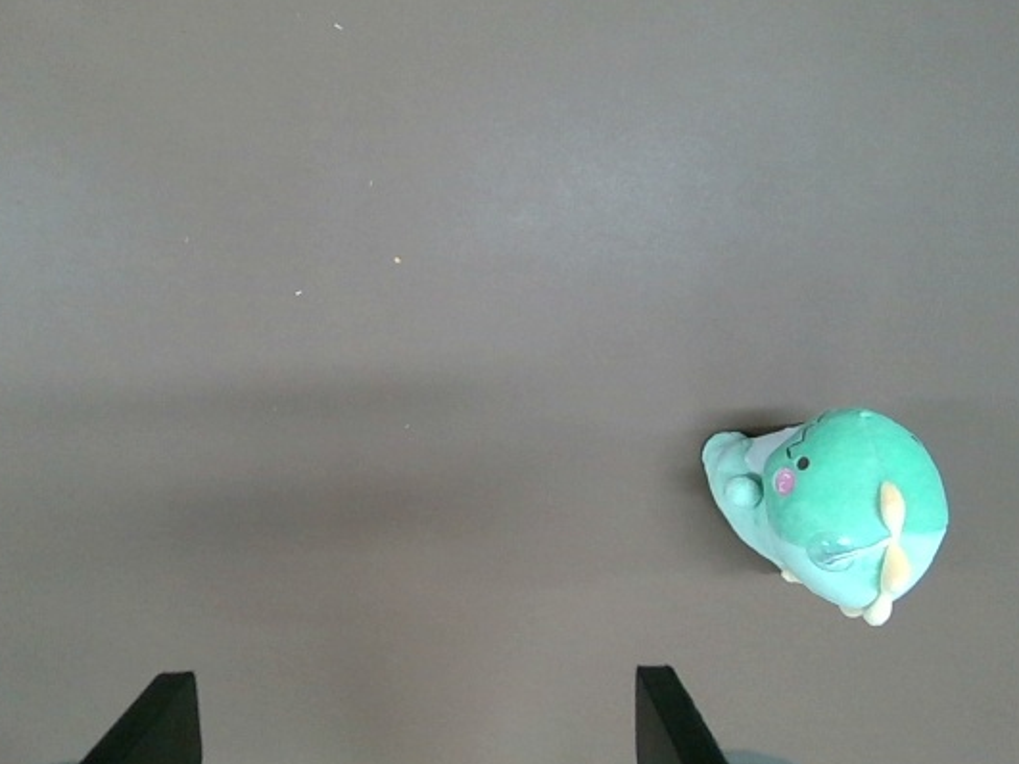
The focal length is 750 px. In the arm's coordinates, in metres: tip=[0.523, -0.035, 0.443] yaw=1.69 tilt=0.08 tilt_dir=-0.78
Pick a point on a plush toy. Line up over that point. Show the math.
Plush toy: pixel (835, 496)
Where the gripper would land: (484, 393)
Gap right in the image ~ 0.212 m
Gap up in the image ~ -0.037 m
Image right, in the arm's axes = (cos(yaw), sin(yaw)) = (cos(1.69), sin(1.69)) = (-0.119, 0.993)
Image up, in the arm's axes = (-sin(yaw), cos(yaw)) = (-0.993, -0.119)
Move = gap right * image right + gap up * image up = 0.212 * (-0.119, 0.993) + (-0.037) * (-0.993, -0.119) = (0.012, 0.215) m
Target = tip + move = (0.523, -0.035) + (0.012, 0.215) = (0.535, 0.180) m
Distance to move = sqrt(0.012**2 + 0.215**2) = 0.215 m
Lined up already (within 0.02 m)? 0.215 >= 0.02, so no
